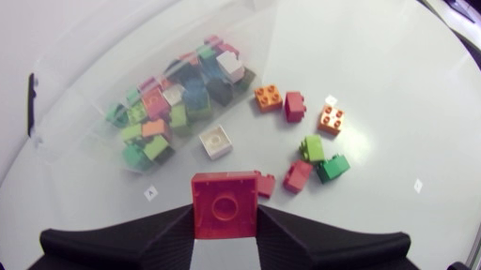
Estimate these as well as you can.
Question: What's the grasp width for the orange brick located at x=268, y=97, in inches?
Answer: Close to 1.3in.

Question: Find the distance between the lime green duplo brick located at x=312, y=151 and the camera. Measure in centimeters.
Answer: Its depth is about 23.3cm.

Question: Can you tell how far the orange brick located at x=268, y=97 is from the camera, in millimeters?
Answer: 280mm or so.

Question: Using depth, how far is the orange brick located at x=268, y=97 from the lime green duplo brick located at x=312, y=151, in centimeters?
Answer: My estimate is 9.8cm.

